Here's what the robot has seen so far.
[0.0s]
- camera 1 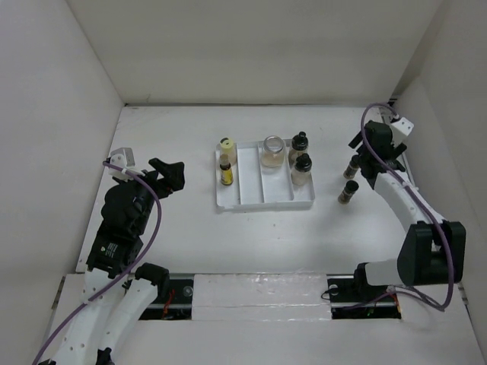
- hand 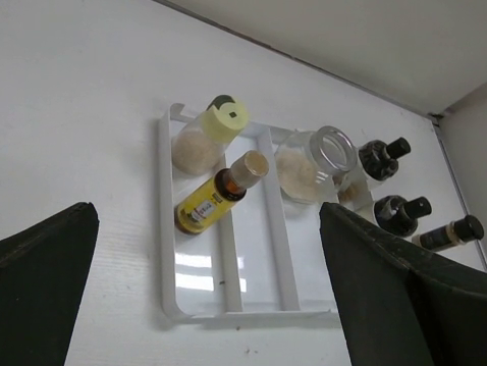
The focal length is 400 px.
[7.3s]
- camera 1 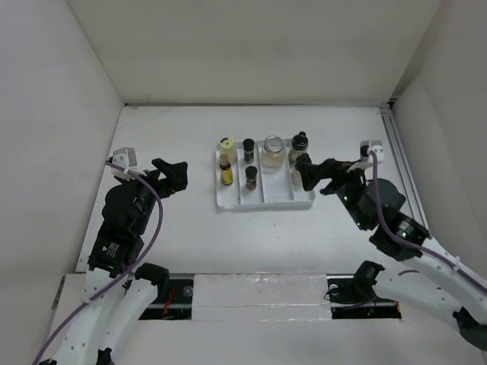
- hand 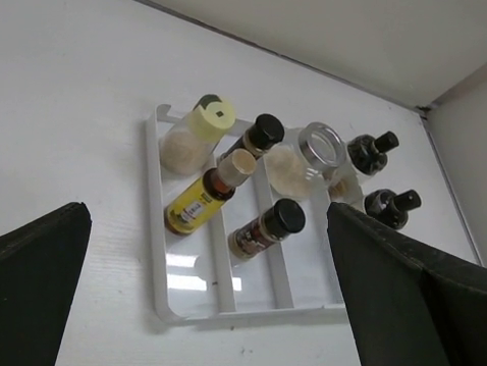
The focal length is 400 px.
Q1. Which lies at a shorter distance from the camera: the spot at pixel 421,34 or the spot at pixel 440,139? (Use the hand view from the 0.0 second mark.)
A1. the spot at pixel 421,34

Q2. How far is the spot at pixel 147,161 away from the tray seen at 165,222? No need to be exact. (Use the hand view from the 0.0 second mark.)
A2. Just about 85 millimeters.

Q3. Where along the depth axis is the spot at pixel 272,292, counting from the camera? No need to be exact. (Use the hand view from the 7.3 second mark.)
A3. 504 millimeters from the camera.

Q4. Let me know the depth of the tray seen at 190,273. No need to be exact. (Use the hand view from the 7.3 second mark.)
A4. 455 millimeters or so.

